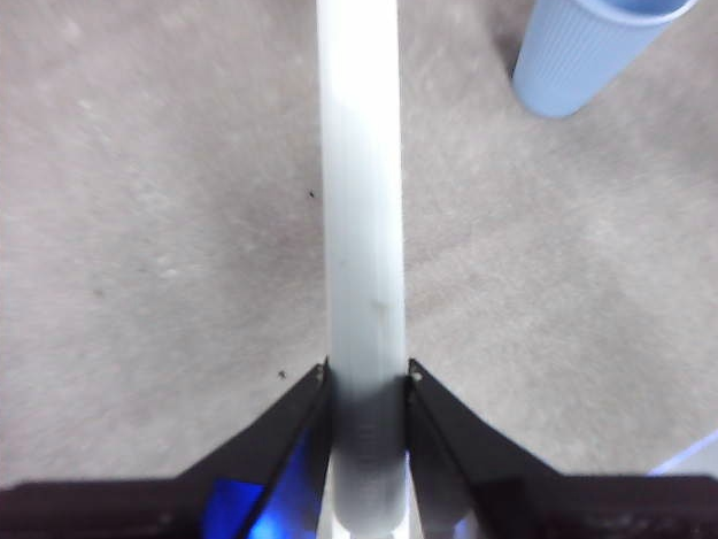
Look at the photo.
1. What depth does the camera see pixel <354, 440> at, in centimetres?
approximately 11.5 centimetres
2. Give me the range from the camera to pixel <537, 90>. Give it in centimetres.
approximately 35.9 centimetres
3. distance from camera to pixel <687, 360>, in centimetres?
approximately 32.9 centimetres
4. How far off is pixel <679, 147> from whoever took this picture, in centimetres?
approximately 37.7 centimetres
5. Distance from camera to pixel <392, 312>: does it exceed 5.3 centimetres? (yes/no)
yes
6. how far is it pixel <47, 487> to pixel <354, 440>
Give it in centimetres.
approximately 6.8 centimetres
